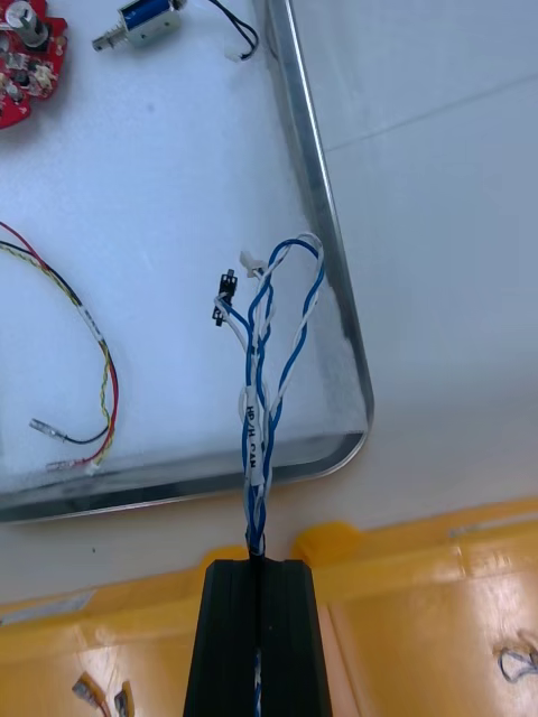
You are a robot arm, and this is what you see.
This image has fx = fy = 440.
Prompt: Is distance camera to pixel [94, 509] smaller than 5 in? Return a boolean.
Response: false

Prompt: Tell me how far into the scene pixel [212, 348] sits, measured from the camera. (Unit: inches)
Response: 10.2

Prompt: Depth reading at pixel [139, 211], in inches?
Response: 10.3

